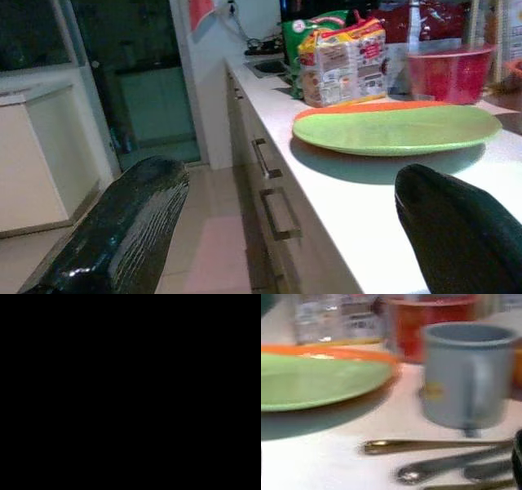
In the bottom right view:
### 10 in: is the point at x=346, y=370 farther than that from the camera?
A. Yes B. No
A.

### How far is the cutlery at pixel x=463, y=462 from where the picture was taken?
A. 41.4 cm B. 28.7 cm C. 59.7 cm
B.

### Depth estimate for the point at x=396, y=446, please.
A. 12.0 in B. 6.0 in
A.

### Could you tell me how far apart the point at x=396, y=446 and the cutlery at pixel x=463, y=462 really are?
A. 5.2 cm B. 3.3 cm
A.

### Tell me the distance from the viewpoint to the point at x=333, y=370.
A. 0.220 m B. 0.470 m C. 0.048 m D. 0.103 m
B.

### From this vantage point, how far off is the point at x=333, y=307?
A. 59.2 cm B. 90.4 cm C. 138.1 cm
A.

